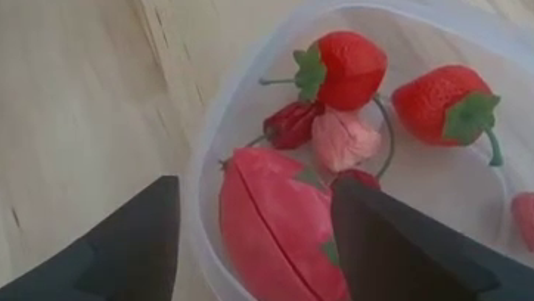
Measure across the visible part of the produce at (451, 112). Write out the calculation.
Actual span ≈ 3.6 cm
Edges: (441, 145), (467, 68)
Span in pixels = √((467 - 441)² + (145 - 68)²) = 81 px
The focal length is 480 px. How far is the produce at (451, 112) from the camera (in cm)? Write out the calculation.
Depth = focal length × actual span / span in pixels = 480 × 3.6 / 81 = 21.3 cm
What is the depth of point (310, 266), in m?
0.164
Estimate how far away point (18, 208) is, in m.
0.219
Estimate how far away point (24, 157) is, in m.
0.231
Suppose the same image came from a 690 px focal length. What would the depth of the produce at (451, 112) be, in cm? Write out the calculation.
Depth = focal length × actual span / span in pixels = 690 × 3.6 / 81 = 30.7 cm
